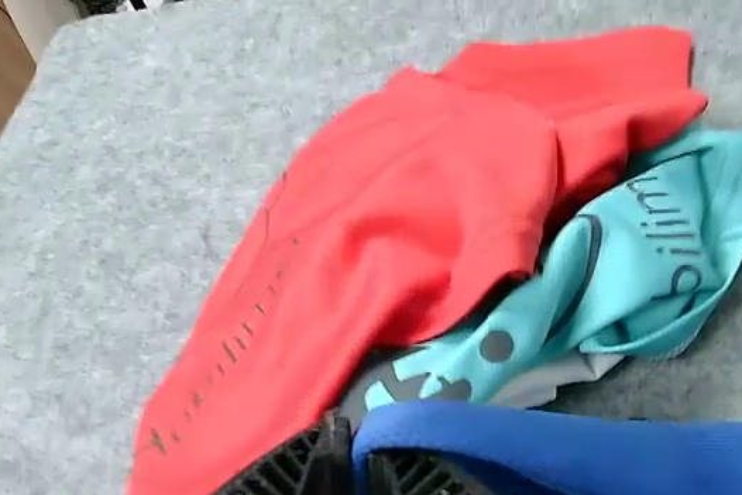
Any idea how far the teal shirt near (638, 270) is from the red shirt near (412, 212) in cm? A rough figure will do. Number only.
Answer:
7
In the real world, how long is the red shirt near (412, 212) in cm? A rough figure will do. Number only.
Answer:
24
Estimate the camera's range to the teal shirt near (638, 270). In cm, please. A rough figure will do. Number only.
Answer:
18
